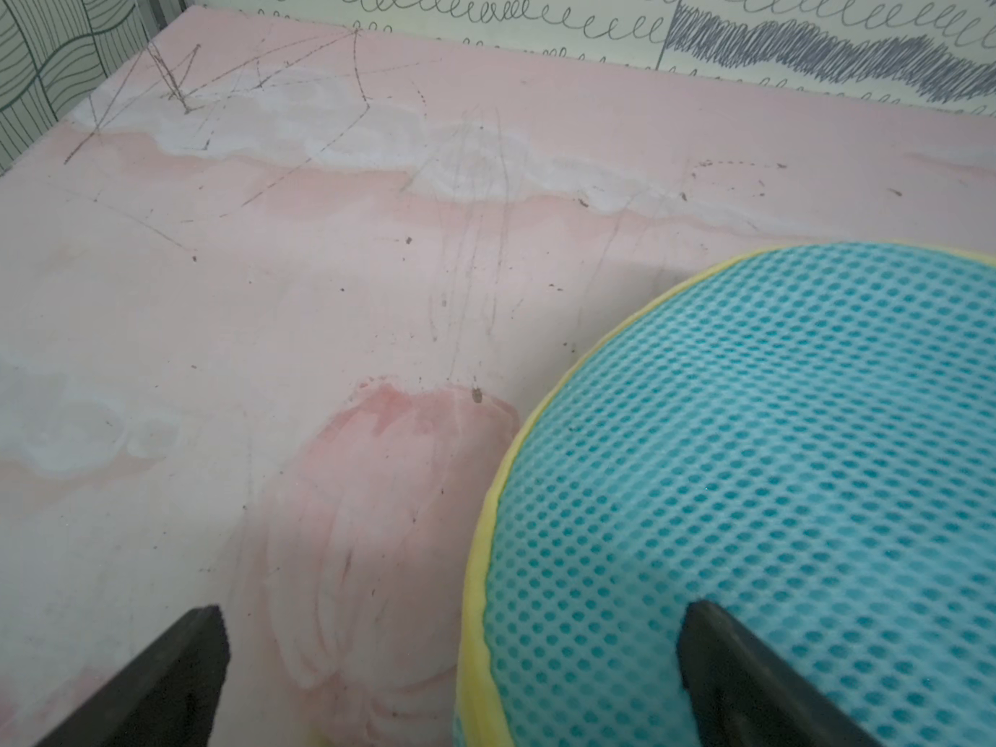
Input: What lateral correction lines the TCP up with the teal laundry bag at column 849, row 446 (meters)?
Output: 0.092 metres right
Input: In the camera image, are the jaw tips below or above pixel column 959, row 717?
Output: Above
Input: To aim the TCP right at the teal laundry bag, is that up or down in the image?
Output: Up
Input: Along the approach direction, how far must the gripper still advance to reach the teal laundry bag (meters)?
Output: 0.029 metres
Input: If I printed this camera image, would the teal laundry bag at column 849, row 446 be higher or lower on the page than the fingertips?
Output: Higher
